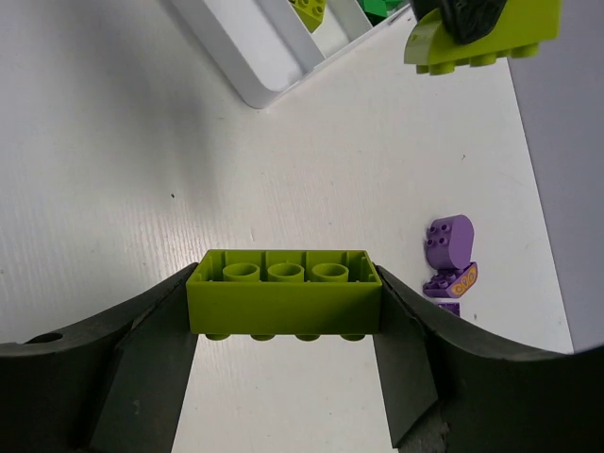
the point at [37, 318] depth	236mm
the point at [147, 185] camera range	281mm
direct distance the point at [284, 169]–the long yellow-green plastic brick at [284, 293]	237mm
